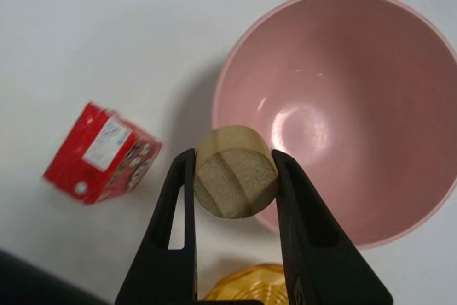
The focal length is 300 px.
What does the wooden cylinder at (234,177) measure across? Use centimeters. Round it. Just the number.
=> 3
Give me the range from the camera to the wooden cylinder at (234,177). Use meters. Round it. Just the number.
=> 0.11
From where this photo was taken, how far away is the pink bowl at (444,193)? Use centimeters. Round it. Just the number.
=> 17
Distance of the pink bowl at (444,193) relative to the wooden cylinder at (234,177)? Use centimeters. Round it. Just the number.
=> 14
